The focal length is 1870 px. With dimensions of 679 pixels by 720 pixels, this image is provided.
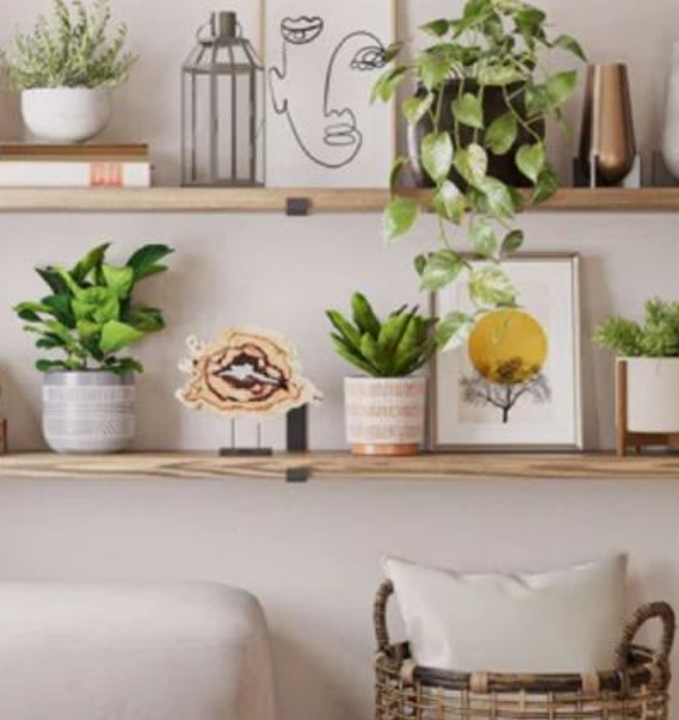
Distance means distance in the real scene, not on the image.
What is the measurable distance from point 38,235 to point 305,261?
56 cm

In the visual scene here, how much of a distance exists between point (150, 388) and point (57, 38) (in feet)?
2.45

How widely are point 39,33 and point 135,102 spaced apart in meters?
0.25

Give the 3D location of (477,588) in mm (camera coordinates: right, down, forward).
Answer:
(265, 439, 3630)

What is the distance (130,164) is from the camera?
3666mm

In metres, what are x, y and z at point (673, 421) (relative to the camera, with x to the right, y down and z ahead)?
(0.66, 0.12, 3.73)

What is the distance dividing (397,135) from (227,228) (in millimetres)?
403

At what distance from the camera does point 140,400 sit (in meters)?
3.89

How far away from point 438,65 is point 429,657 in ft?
3.73

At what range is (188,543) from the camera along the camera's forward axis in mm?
3895

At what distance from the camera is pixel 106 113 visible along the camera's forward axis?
3.74 metres

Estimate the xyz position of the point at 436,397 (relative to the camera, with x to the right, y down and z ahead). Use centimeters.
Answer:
(20, 8, 388)

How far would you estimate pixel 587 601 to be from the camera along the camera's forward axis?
3642mm

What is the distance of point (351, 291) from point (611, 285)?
0.54 meters

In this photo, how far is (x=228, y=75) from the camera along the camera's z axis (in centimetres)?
378

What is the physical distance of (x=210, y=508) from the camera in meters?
3.90

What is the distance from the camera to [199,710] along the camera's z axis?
3.29 meters

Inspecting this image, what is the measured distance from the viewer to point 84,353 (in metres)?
3.72
